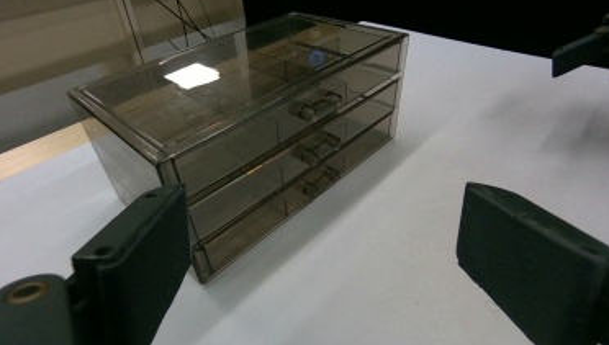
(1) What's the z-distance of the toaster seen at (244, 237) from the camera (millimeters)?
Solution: Not in view.
